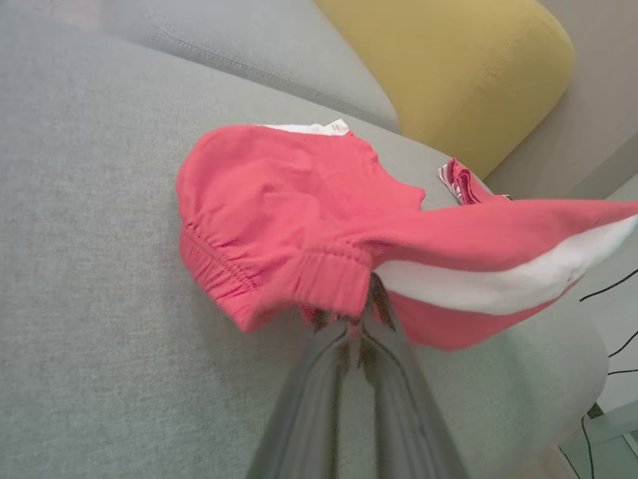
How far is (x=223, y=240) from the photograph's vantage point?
0.18 m

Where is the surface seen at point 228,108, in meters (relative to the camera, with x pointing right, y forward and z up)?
(-0.089, 0.344, 0.131)

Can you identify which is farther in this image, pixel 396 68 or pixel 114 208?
pixel 396 68

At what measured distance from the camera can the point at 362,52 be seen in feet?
3.17

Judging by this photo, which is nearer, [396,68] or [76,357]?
[76,357]

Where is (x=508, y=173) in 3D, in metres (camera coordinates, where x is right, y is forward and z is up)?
(0.539, 0.895, 0.190)

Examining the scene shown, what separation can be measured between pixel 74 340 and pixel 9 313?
0.03 meters

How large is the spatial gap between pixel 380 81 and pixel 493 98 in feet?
1.01

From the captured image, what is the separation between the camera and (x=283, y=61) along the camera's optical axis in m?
0.62

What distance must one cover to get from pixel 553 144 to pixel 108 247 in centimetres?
97.8

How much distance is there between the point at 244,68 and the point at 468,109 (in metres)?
0.49

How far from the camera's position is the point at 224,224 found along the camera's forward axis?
0.19 meters

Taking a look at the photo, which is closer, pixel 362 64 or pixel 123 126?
pixel 123 126

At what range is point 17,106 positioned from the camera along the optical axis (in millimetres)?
225

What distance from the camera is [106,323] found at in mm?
167

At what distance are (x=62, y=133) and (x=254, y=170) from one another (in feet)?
0.40

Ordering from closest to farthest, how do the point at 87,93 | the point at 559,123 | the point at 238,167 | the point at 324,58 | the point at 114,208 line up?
the point at 114,208 < the point at 238,167 < the point at 87,93 < the point at 324,58 < the point at 559,123

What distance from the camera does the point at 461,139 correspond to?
786 millimetres

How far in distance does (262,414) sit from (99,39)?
36.9 centimetres

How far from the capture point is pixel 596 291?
3.244 feet

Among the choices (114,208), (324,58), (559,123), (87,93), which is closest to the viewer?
(114,208)

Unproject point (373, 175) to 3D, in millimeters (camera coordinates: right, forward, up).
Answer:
(50, 302, 59)

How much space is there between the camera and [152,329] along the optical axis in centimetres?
17.5
